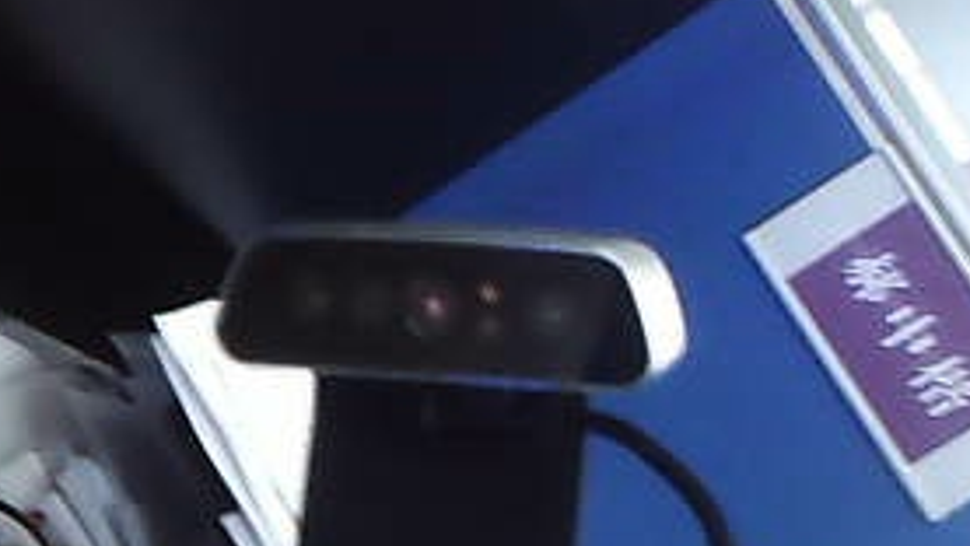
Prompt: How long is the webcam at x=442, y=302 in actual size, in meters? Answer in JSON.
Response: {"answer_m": 0.08}

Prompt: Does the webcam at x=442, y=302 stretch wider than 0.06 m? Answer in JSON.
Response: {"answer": false}

